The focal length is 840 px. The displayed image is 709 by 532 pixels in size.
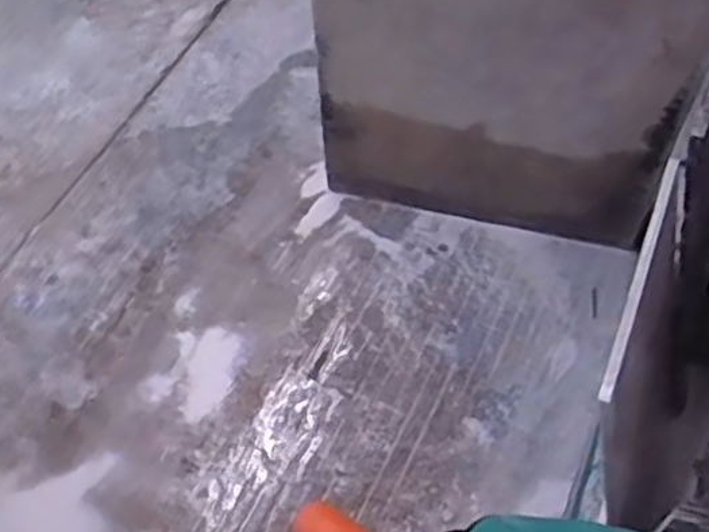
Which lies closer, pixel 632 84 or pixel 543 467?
pixel 632 84

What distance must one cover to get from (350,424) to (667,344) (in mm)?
494

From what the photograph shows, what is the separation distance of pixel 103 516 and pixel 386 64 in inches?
30.69

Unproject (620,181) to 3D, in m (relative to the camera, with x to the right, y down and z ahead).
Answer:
(0.422, -0.135, 1.336)

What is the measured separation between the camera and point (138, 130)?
1674 mm

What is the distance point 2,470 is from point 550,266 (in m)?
0.94

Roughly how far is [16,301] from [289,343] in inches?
18.88

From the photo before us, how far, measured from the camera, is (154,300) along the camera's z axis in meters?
1.43

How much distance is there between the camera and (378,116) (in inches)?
52.73

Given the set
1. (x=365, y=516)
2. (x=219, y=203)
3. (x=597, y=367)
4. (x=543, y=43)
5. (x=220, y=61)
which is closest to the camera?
(x=543, y=43)

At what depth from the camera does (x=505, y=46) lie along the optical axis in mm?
1140

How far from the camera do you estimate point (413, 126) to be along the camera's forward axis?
4.378ft

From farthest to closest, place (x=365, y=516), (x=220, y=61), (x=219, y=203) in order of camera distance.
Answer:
(x=220, y=61)
(x=219, y=203)
(x=365, y=516)

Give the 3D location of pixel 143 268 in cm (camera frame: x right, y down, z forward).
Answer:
(-37.2, 0.3, 148.2)

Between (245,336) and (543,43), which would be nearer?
(543,43)

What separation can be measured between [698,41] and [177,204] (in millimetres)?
929

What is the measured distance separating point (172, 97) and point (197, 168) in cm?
23.3

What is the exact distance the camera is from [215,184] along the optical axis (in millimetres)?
1583

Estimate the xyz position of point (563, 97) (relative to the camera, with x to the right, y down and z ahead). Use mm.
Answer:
(302, -243, 1206)

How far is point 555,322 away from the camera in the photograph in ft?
4.64

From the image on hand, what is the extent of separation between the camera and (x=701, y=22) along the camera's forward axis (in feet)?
3.42

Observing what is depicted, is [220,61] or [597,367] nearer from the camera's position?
[597,367]

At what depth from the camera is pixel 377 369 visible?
1.36 meters
